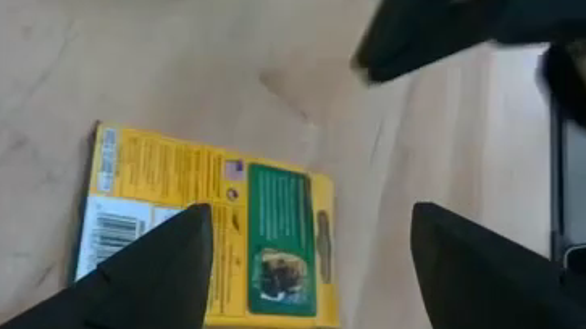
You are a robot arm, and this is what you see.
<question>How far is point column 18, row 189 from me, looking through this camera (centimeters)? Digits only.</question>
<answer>17.7</answer>
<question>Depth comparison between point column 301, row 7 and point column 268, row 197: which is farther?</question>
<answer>point column 301, row 7</answer>
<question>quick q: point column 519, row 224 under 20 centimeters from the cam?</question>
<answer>no</answer>
